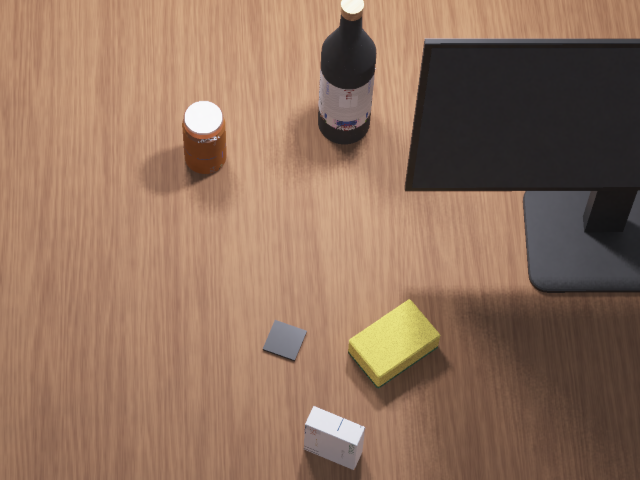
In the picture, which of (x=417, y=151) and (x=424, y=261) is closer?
(x=417, y=151)

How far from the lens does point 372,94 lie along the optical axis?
8.876ft

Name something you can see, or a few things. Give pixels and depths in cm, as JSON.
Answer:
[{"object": "sponge", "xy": [393, 343], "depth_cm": 258.6}, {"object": "bottle", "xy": [347, 78], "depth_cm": 261.5}]

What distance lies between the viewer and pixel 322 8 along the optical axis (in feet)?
9.451

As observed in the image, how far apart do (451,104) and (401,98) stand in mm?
443

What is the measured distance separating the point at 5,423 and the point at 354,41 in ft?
2.269

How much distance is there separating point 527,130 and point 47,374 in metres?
0.727

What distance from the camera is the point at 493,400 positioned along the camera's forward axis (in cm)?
259.5

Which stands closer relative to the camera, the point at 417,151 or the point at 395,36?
the point at 417,151

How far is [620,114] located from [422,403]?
19.07 inches

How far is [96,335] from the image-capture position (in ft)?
8.608

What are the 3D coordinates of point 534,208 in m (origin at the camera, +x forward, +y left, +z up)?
(2.721, -0.304, 0.045)

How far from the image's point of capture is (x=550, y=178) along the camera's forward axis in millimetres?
2545

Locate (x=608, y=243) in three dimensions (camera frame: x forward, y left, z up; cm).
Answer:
(269.9, -40.6, -0.5)

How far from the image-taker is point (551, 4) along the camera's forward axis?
289.5 cm

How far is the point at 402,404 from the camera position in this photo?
2589 millimetres

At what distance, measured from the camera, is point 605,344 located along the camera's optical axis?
2.638 meters

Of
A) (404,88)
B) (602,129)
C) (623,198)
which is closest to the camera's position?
(602,129)
